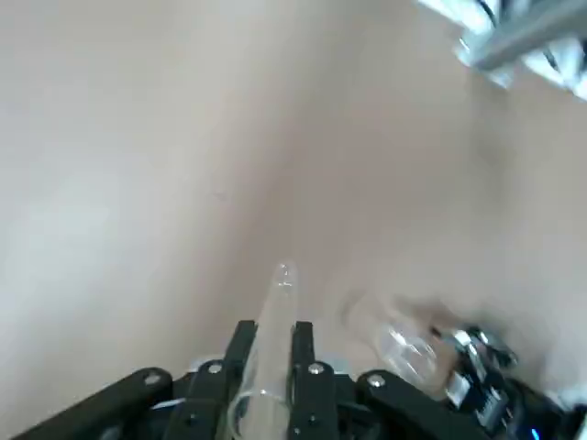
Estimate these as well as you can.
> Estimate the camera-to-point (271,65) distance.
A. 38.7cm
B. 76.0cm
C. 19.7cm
A.
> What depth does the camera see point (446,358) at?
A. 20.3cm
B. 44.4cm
B.
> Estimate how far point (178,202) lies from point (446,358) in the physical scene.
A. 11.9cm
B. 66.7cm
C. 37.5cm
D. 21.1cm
C.
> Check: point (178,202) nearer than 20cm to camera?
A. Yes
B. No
B.
